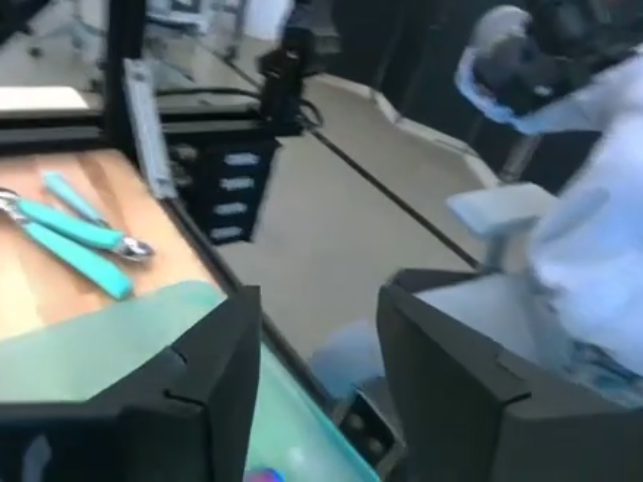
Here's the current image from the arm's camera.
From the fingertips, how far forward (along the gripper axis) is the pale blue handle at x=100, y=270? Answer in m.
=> approx. 0.243 metres
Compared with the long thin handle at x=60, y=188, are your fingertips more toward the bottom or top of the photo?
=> bottom
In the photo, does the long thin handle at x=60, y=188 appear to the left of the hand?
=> yes
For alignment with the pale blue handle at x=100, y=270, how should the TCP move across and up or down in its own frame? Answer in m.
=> left: 0.152 metres, then down: 0.109 metres
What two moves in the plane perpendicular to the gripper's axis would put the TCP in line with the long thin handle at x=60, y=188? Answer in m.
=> left: 0.222 metres, then down: 0.069 metres
